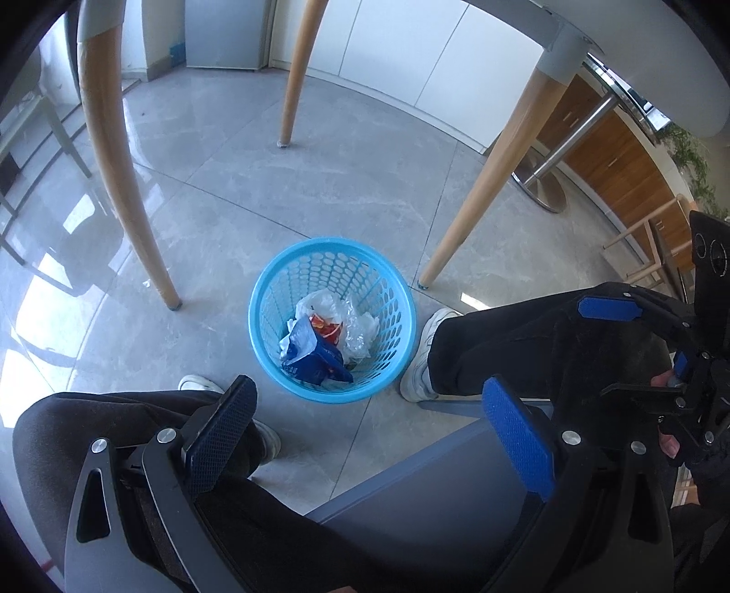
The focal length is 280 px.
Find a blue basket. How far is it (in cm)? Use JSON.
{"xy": [343, 266], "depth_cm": 53.4}
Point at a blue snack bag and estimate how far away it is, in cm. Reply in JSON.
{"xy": [310, 359], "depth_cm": 44.3}
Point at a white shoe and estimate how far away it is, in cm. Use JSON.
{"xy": [191, 382], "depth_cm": 50.8}
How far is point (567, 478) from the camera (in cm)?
5.0
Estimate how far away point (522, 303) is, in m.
0.402
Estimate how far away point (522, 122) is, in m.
0.281
